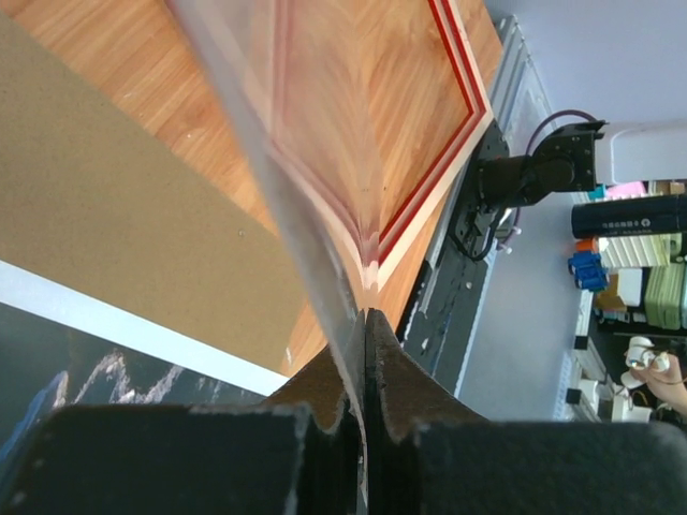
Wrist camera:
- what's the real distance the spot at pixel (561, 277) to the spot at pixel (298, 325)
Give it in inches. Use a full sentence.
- The real-world distance between the spot at pixel (561, 277) and the spot at pixel (298, 325) is approximately 24.6 in.
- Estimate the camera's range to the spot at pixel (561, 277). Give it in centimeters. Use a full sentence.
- The spot at pixel (561, 277) appears at a camera distance of 81.3 cm.
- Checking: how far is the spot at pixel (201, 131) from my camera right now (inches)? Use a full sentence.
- The spot at pixel (201, 131) is at a depth of 11.9 in.
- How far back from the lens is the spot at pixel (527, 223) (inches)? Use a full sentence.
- The z-distance from the camera to the spot at pixel (527, 223) is 27.7 in.
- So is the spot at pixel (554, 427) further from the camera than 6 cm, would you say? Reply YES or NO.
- NO.
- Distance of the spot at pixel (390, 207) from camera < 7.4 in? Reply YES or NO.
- NO.
